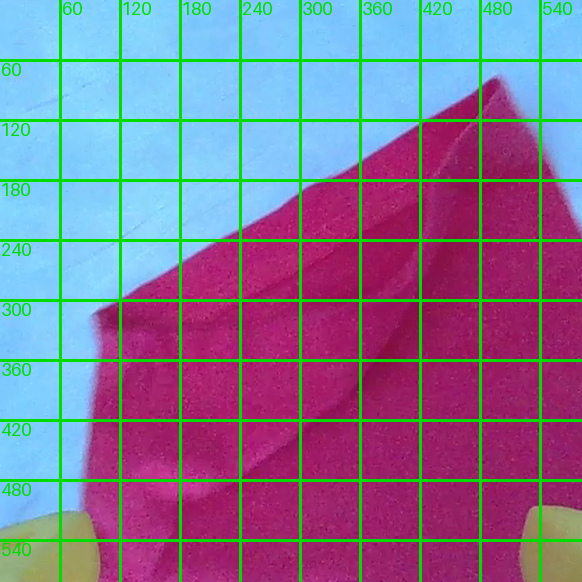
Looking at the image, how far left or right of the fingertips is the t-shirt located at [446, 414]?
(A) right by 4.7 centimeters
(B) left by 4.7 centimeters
A
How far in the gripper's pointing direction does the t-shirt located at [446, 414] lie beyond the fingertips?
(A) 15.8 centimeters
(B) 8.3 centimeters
B
